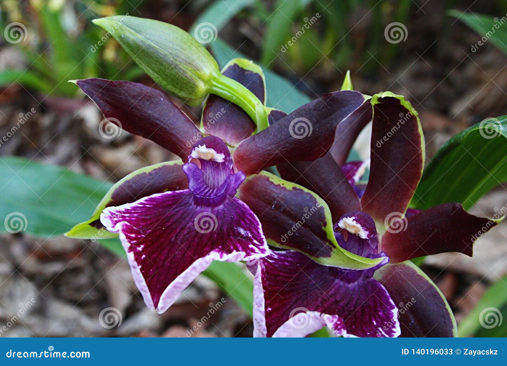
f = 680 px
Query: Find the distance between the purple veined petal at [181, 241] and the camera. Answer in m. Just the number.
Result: 0.152
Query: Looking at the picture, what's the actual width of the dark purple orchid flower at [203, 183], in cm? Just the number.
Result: 6.6
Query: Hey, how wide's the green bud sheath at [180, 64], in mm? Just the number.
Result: 14
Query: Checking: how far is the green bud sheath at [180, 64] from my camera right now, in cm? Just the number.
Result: 16.4
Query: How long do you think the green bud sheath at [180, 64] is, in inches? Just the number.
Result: 1.8
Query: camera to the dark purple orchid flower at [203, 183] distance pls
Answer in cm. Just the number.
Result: 16.4
